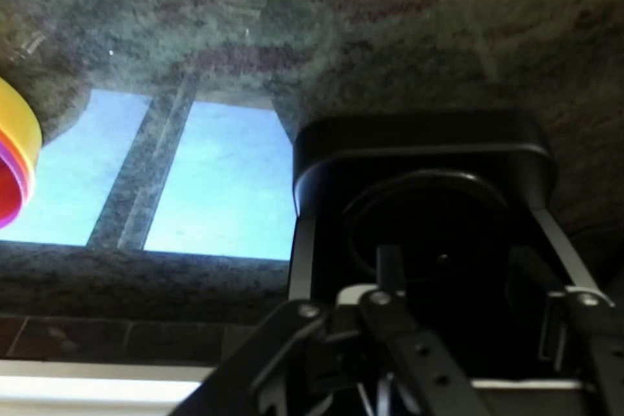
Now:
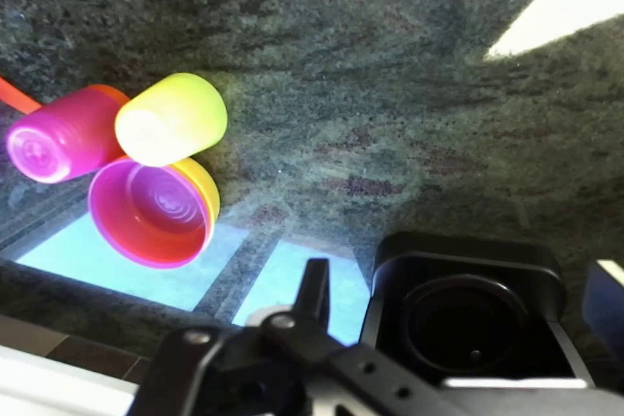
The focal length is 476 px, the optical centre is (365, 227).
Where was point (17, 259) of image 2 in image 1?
out of view
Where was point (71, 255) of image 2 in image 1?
out of view
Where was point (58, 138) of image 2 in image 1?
out of view
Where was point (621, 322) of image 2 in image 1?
on the gripper
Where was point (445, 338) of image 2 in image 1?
[403, 247]
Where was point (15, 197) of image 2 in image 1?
out of view
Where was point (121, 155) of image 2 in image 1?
out of view
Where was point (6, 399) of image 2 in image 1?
out of view
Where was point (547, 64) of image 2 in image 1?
out of view
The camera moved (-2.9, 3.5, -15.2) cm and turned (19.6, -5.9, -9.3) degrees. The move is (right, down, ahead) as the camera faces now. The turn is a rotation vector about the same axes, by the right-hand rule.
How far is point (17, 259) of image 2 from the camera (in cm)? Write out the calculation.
Match in image 1: out of view, so can't triangulate
Depth ≈ 59.2 cm
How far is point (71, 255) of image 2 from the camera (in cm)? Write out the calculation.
Match in image 1: out of view, so can't triangulate
Depth ≈ 58.0 cm
